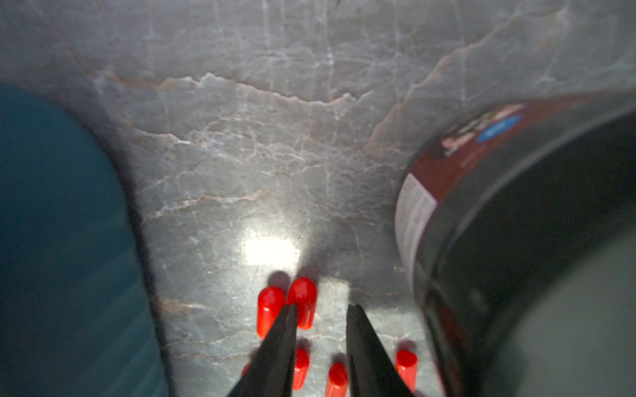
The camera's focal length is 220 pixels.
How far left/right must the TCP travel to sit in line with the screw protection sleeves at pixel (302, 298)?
Left by 8 mm
